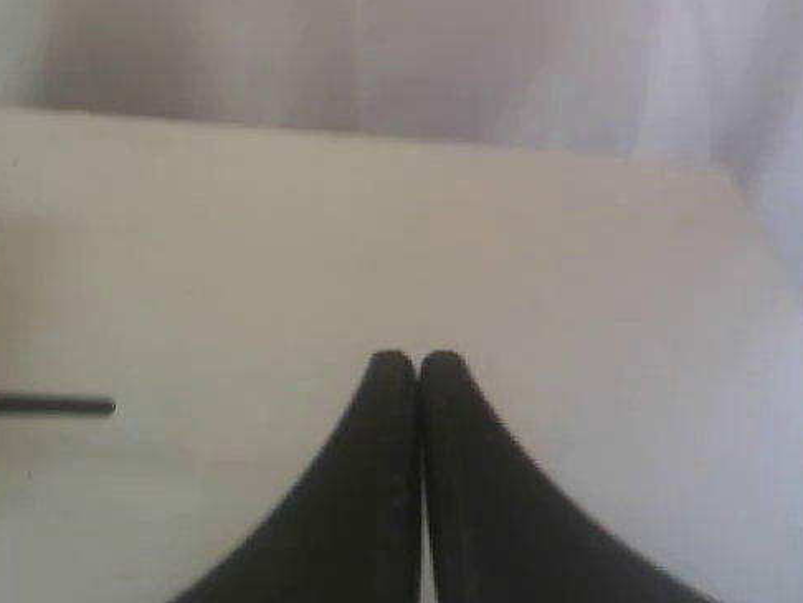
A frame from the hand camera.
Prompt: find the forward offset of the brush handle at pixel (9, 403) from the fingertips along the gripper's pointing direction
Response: 9.3 inches or so.

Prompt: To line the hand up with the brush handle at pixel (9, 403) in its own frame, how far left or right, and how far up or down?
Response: To line the gripper up with the brush handle at pixel (9, 403) in its own frame, it should move 7.4 inches to the left and 6.2 inches down.

